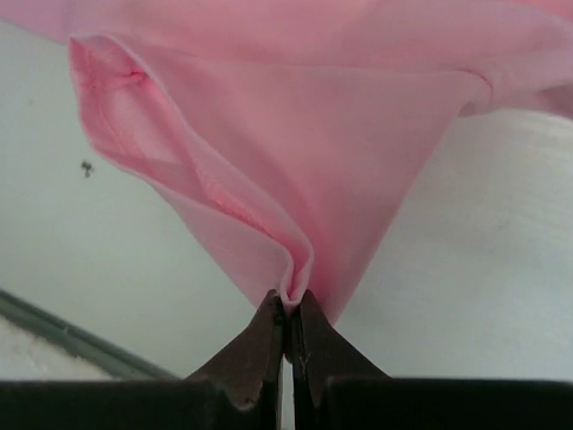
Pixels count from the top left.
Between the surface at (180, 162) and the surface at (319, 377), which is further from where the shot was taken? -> the surface at (180, 162)
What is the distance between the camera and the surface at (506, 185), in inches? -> 8 inches
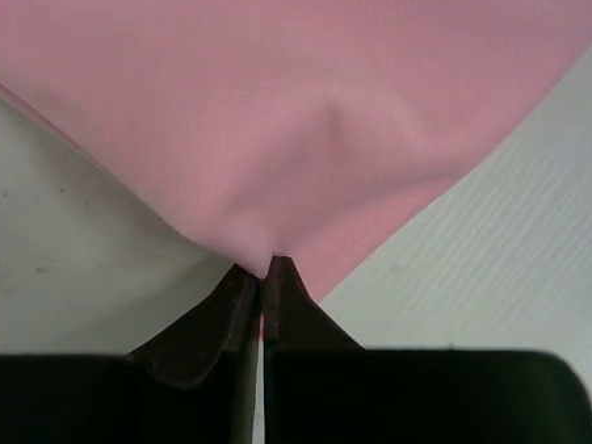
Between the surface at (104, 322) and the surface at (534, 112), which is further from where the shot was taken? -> the surface at (534, 112)
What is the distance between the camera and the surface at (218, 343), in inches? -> 3 inches
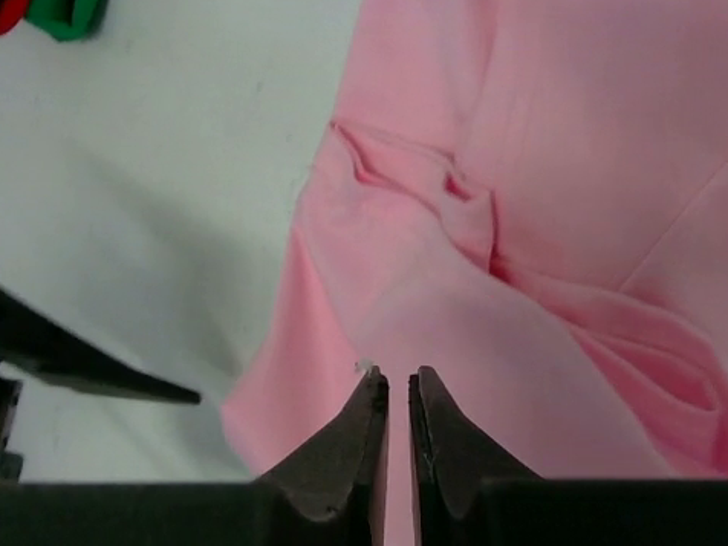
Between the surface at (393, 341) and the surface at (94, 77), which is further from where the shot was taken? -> the surface at (94, 77)
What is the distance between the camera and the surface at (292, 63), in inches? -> 12 inches
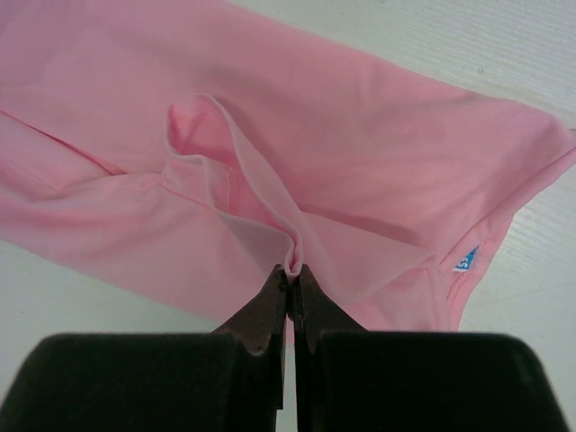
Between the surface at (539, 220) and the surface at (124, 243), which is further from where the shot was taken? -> the surface at (124, 243)
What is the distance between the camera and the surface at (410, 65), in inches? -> 8 inches
